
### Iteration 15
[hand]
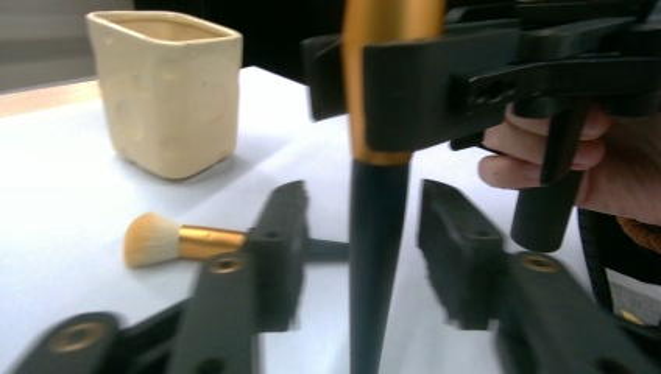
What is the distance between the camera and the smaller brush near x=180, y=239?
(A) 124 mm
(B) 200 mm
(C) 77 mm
B
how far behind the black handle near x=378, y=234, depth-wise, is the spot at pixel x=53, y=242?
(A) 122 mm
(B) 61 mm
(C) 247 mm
A
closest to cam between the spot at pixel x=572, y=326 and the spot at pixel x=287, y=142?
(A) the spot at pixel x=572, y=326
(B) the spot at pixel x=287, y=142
A
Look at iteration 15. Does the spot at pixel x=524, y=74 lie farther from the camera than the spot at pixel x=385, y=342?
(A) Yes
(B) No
B
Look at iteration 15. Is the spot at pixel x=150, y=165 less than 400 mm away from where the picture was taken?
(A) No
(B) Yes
B

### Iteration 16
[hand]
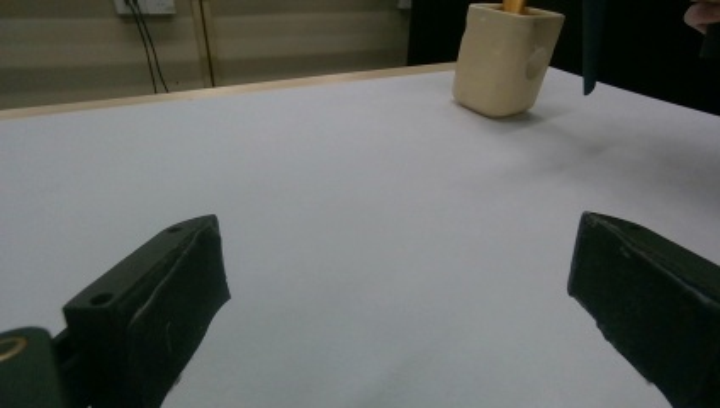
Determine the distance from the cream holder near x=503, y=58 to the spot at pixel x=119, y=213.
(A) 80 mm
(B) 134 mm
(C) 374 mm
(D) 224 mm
C
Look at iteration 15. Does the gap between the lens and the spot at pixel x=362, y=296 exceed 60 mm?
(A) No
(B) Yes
B
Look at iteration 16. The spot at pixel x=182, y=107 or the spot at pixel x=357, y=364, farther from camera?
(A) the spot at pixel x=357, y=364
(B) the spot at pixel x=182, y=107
B
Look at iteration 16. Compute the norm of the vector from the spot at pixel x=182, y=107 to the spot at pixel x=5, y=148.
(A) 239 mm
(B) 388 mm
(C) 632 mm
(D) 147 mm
D
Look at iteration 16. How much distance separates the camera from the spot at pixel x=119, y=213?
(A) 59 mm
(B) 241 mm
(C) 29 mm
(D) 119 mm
B
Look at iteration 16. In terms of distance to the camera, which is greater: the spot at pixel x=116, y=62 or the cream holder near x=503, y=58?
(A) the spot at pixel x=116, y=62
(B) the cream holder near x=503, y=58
A
